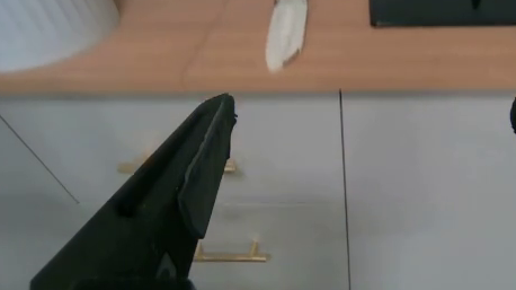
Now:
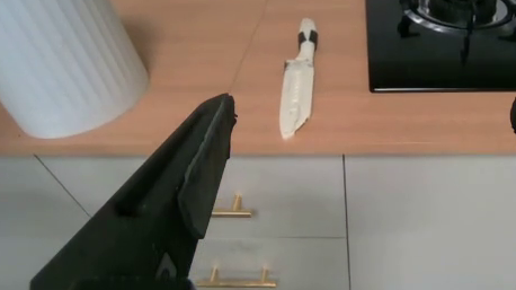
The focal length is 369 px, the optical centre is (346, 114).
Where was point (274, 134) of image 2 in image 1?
[259, 68]
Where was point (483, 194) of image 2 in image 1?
[501, 148]
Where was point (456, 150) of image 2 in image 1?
[472, 85]
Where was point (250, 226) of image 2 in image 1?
[236, 192]
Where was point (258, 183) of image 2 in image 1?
[242, 133]
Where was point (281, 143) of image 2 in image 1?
[267, 77]
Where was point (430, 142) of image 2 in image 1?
[442, 76]
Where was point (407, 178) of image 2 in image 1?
[413, 127]
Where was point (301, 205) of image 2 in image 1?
[292, 164]
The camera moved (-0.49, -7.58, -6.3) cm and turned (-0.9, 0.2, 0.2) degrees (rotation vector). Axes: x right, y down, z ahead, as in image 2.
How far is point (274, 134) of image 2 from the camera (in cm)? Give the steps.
Same point in image 1: (259, 68)
Lens distortion: small
With the camera's turn undone = (259, 68) rotated by (0.9, -0.2, -0.2) degrees = (257, 62)
Disparity in y = 62 − 134 = -72 px
Pixels from centre = 62 − 114 = -52 px
Depth = (focal length × move down − pixels from centre × move ahead) / disparity = (369 × (-7.58) − (-52) × (-6.3)) / (-72) = (-2797.02 − 327.6) / (-72) = -3124.62 / (-72) = 43.4 cm
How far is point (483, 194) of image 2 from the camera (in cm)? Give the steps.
Same point in image 1: (501, 148)
Lens distortion: small
With the camera's turn undone = (501, 148) rotated by (0.9, -0.2, -0.2) degrees = (499, 142)
Disparity in y = 142 − 194 = -52 px
Pixels from centre = 142 − 114 = 28 px
Depth = (focal length × move down − pixels from centre × move ahead) / disparity = (369 × (-7.58) − 28 × (-6.3)) / (-52) = (-2797.02 − (-176.4)) / (-52) = -2620.62 / (-52) = 50.4 cm
